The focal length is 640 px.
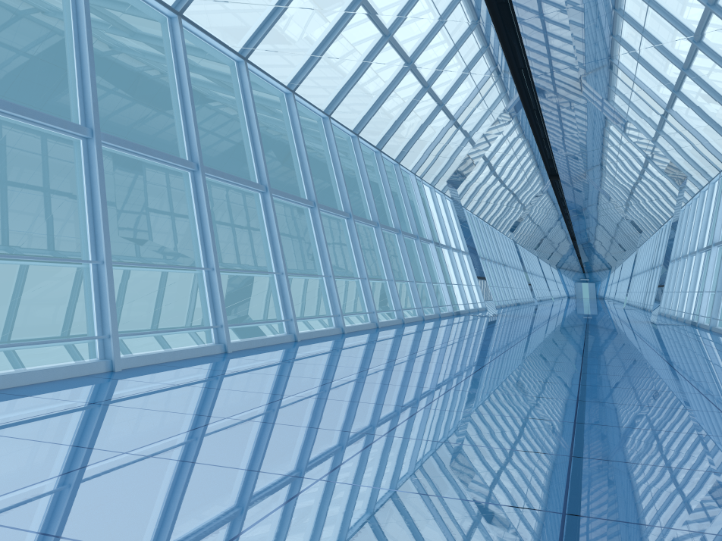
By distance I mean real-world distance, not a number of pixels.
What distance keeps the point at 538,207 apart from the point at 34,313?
36.0m

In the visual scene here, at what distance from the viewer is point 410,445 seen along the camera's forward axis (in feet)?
12.6

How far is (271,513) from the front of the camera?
272 cm

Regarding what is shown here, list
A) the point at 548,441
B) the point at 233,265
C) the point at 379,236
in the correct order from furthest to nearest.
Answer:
the point at 233,265, the point at 379,236, the point at 548,441

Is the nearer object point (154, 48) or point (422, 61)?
point (422, 61)

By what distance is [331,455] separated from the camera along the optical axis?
3.60 m

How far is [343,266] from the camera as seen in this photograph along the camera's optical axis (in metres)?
31.3

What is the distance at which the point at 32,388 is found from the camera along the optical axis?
17.2ft

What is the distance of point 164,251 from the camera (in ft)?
133

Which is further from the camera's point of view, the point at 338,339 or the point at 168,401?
the point at 338,339

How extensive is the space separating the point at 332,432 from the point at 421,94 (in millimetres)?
7432

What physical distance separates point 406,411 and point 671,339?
1034cm

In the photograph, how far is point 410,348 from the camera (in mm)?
9470

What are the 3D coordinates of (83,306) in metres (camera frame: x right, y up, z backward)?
(-17.86, -2.16, -43.86)

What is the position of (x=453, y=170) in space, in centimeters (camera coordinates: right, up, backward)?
(271, 286, -1887)

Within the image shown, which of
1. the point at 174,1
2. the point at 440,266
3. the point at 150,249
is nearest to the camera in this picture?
the point at 174,1

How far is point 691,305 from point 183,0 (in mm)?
17331

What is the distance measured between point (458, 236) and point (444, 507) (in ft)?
63.6

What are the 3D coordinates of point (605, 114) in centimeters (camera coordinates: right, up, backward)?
(426, 262, -1091)

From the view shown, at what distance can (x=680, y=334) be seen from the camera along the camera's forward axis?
49.6 ft

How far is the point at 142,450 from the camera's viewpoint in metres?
3.55

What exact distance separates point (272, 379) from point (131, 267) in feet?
126
